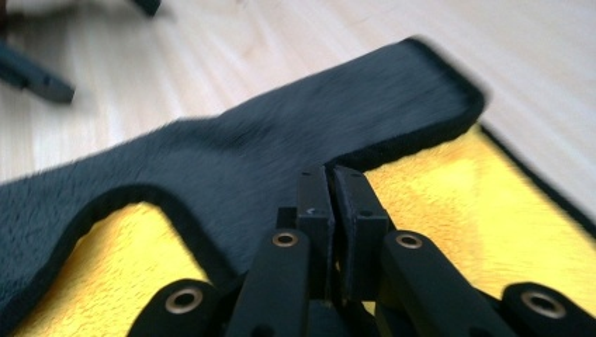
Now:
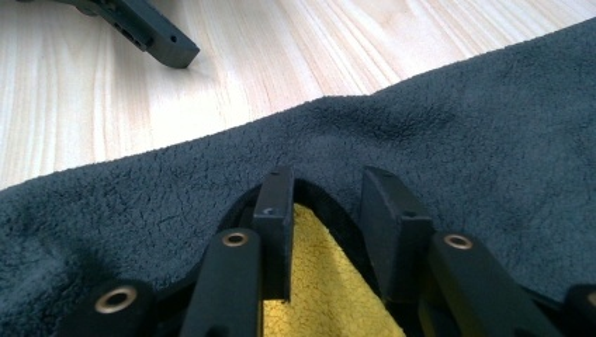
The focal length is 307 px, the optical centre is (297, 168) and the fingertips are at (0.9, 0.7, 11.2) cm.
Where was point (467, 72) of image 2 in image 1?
[288, 91]
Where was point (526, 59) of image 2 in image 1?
[334, 78]
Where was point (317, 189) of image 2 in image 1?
[163, 193]
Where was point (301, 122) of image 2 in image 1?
[159, 142]
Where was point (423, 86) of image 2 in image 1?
[252, 105]
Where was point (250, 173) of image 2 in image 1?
[113, 186]
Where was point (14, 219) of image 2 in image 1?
out of view
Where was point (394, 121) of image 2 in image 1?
[227, 134]
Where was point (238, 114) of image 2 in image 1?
[113, 139]
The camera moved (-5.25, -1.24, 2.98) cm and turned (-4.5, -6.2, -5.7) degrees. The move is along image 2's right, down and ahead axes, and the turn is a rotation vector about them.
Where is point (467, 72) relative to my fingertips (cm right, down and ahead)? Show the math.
In image 1: (288, 91)
Lens distortion: small
Corrected for the turn = (288, 91) rotated by (4.5, 6.2, 5.7) degrees = (331, 66)
Disparity in x = 331 - 467 = -136 px
Pixels from centre = 331 - 297 = 34 px
Depth = (focal length * move right - pixels from centre * move ahead) / disparity = (307 * (-5.25) - 34 * 2.98) / (-136) = (-1611.75 - 101.32) / (-136) = -1713.07 / (-136) = 12.6 cm
Right of the camera = (x - centre x) * depth / focal length = (467 - 297) * 12.6 / 307 = 7.0 cm
Down from the camera = (y - centre y) * depth / focal length = (72 - 168) * 12.6 / 307 = -3.9 cm
Offset = (right, down, depth) - fingertips = (7.0, -3.9, 12.6) - (0.9, 0.7, 11.2) = (6.1, -4.6, 1.4) cm
Between the fingers? no
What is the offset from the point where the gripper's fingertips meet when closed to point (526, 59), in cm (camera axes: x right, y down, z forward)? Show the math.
In image 1: (334, 78)
Lens distortion: small
Corrected for the turn = (334, 78) rotated by (4.5, 6.2, 5.7) degrees = (380, 55)
Disparity in x = 380 - 526 = -146 px
Pixels from centre = 380 - 297 = 83 px
Depth = (focal length * move right - pixels from centre * move ahead) / disparity = (307 * (-5.25) - 83 * 2.98) / (-146) = (-1611.75 - 247.34) / (-146) = -1859.09 / (-146) = 12.7 cm
Right of the camera ~ 9.6 cm
Down from the camera ~ -4.6 cm
Offset = (right, down, depth) - fingertips = (9.6, -4.6, 12.7) - (0.9, 0.7, 11.2) = (8.7, -5.3, 1.5) cm
Between the fingers? no
